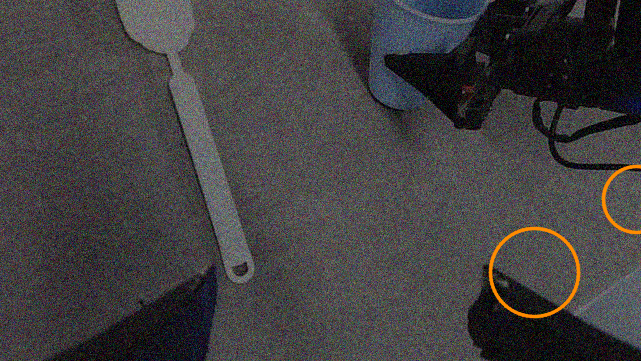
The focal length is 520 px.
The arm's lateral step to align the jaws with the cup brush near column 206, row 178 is 4.0 inches left.
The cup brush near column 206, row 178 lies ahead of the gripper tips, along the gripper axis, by 9.2 inches.
